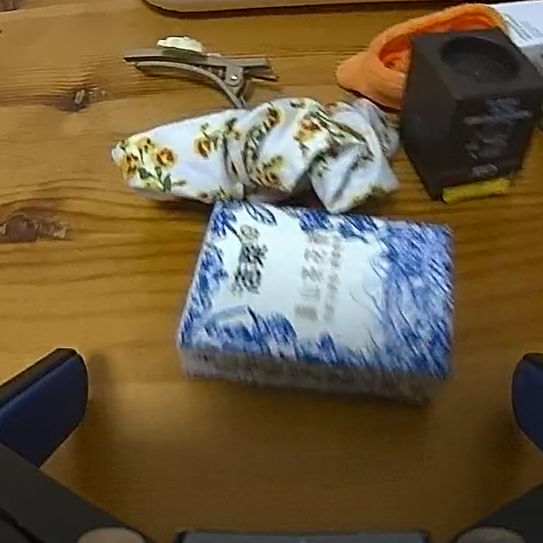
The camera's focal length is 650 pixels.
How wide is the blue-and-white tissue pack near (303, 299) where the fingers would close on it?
~0.062 metres
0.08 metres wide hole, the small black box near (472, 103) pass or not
yes
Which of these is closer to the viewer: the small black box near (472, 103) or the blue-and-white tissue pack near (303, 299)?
the blue-and-white tissue pack
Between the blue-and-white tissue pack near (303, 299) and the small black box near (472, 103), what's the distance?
~0.071 metres
